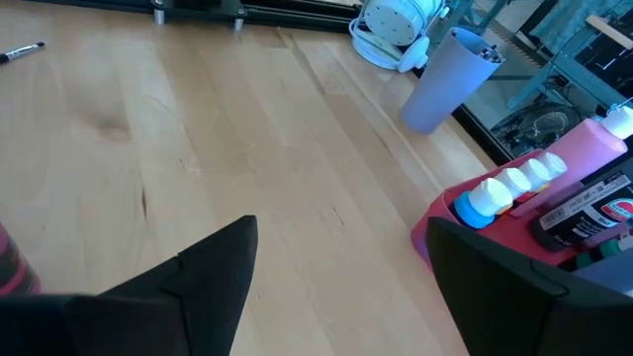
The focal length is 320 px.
Input: To get the bottle near (591, 144) out of the picture by the shortest sideways route, do I slide it right or left?
Output: right
Input: After swapping the white cap near (491, 196) with the bottle near (591, 144), is the bottle near (591, 144) on the left or right side of the white cap near (491, 196), as seen by the camera?
Output: left
